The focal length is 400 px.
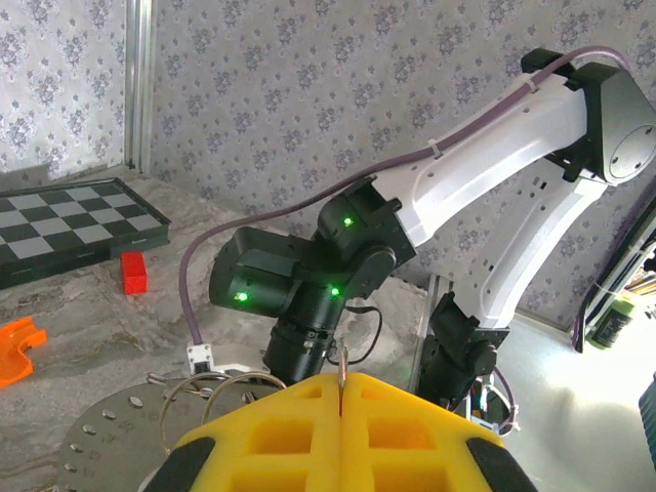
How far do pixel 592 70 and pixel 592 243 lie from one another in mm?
501

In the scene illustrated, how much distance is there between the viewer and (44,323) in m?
0.483

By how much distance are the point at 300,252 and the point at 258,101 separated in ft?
1.860

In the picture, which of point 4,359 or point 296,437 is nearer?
point 296,437

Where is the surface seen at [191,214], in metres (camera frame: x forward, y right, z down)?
(0.787, -0.278, -0.063)

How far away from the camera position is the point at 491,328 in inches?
18.88

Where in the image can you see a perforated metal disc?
(108, 446)

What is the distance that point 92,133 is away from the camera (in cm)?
82.3

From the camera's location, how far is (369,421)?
70 millimetres

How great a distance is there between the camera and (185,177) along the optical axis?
3.115ft

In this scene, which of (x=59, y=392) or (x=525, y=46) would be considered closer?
(x=59, y=392)

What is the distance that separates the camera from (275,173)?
0.875 m

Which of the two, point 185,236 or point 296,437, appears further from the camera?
point 185,236

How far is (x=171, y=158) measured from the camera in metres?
0.939

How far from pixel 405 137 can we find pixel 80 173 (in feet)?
2.189

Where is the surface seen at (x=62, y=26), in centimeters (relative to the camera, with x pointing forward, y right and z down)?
(68.2, -46.4, -37.8)

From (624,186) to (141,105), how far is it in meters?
0.965

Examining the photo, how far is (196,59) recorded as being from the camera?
0.824 meters
